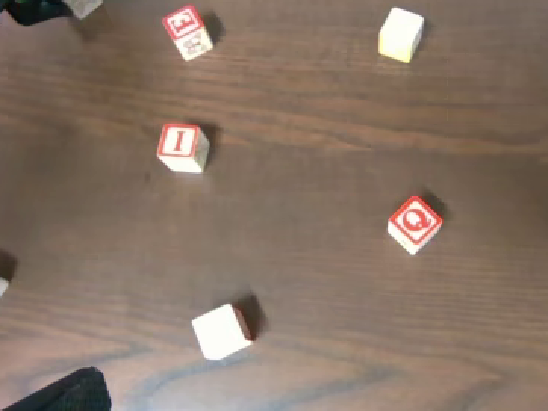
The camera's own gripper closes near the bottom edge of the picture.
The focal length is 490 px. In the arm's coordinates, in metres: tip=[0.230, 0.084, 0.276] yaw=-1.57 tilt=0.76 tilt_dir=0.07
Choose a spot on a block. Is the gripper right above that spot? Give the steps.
Block: at (415, 221)
Spot straight below the gripper: (368, 394)
Offset right in the image ≈ 0.038 m
Offset up in the image ≈ 0.125 m
Image right, in the arm's axes = (cos(yaw), sin(yaw)) = (cos(-1.57), sin(-1.57)) = (0.001, -1.000)
Image up, in the arm's axes = (-sin(yaw), cos(yaw)) = (1.000, 0.001)
Move = offset right * image right + offset up * image up = 0.038 * (0.001, -1.000) + 0.125 * (1.000, 0.001) = (0.125, -0.038) m
New position = tip + move = (0.230, 0.084) + (0.125, -0.038) = (0.355, 0.046) m
Length of the move = sqrt(0.125^2 + (-0.038)^2) = 0.131 m
Lined up (within 0.02 m)? 0.131 >= 0.02, so no
